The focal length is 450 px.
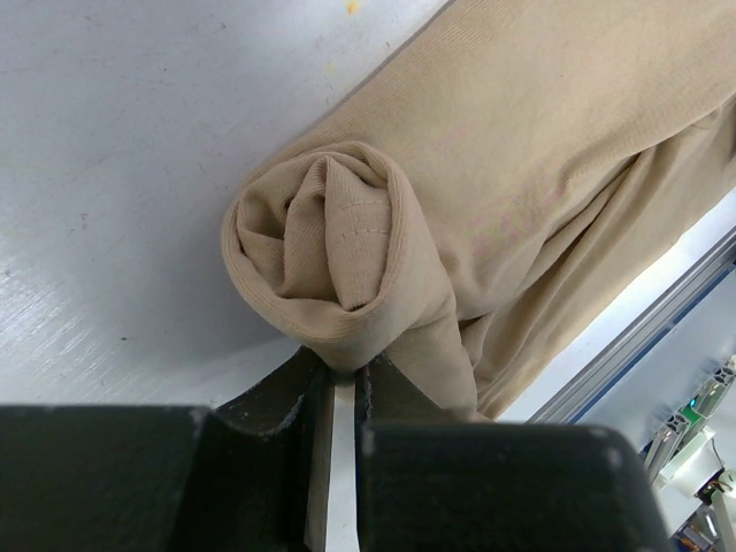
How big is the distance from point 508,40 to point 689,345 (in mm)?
532

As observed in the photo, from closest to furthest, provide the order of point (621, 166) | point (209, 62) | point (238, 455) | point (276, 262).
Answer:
point (238, 455), point (209, 62), point (276, 262), point (621, 166)

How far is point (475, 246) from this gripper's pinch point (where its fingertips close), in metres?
0.057

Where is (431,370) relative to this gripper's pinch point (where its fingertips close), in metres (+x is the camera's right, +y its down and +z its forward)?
(0.030, 0.016, 0.016)

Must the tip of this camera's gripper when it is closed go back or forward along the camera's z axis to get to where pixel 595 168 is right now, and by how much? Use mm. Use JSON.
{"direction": "forward", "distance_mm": 29}

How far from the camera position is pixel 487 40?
0.405ft

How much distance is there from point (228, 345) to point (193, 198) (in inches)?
1.95

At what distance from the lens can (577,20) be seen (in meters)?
0.138

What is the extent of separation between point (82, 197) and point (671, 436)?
0.926 m

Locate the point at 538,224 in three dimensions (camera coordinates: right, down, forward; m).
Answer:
(0.068, -0.021, 0.177)

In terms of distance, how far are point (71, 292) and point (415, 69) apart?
0.100 metres

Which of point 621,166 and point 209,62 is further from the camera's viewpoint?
point 621,166

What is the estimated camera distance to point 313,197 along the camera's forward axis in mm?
110

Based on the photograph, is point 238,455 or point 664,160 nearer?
point 238,455

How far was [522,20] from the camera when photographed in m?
0.126

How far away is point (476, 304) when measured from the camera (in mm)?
177

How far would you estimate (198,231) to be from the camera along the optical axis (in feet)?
0.362

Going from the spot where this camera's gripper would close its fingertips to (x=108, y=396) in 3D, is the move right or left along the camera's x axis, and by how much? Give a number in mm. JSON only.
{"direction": "left", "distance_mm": 65}

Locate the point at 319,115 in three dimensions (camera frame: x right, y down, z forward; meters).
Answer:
(-0.012, -0.040, 0.111)

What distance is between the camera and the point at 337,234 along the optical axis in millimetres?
108

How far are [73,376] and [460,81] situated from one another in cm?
13.0

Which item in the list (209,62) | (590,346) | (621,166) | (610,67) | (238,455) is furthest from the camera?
(590,346)

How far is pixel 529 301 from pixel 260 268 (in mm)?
146

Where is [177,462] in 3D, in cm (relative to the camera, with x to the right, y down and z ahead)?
(-1.3, 1.3, 3.1)

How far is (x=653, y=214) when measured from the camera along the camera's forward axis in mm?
227

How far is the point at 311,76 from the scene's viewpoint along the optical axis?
105mm

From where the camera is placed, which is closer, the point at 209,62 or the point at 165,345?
the point at 209,62
